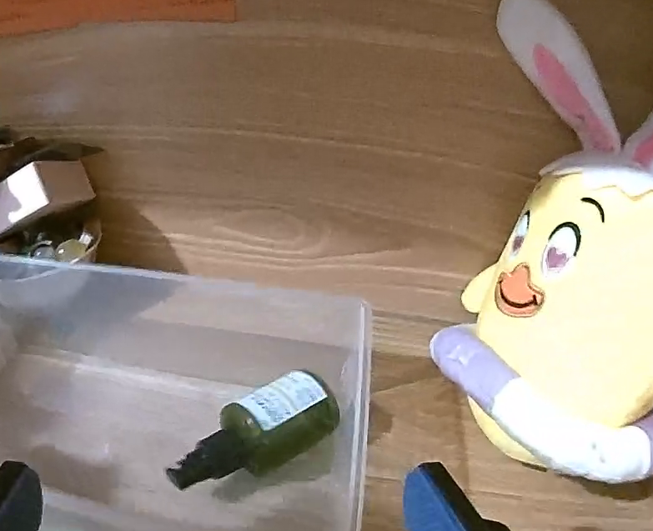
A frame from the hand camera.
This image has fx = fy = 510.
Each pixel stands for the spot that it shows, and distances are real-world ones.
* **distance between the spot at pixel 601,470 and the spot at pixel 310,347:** 0.176 m
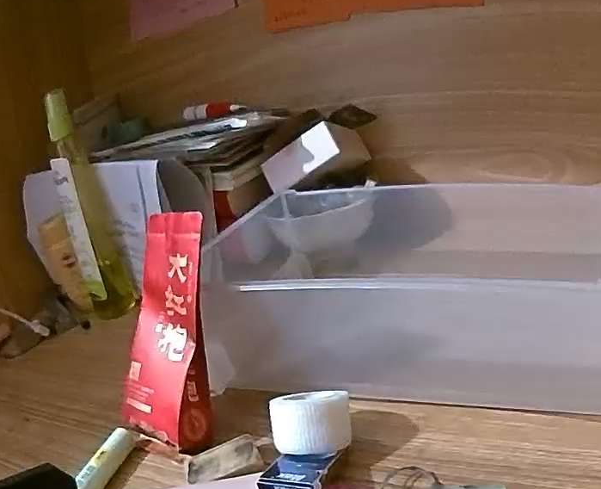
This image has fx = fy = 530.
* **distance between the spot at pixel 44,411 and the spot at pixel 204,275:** 0.173 m
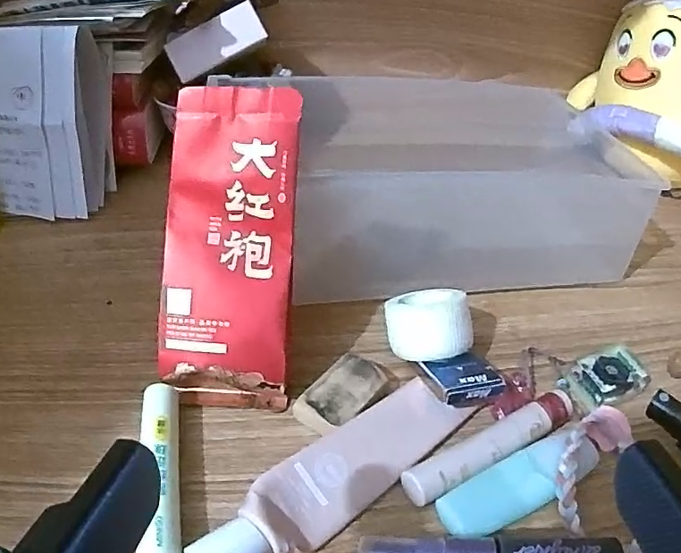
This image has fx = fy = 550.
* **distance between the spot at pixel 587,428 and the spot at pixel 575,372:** 0.040 m
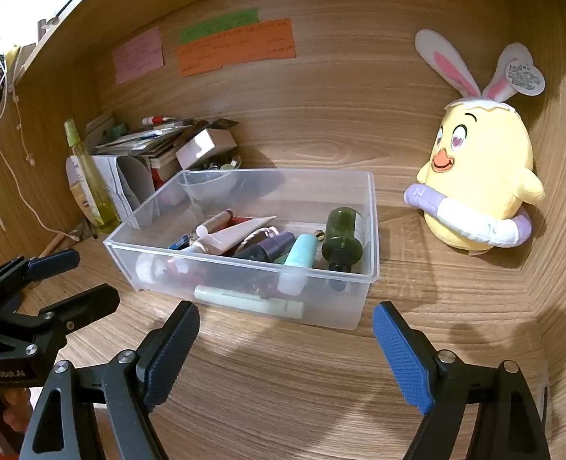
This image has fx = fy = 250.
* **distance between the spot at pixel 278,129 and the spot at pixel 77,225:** 0.471 m
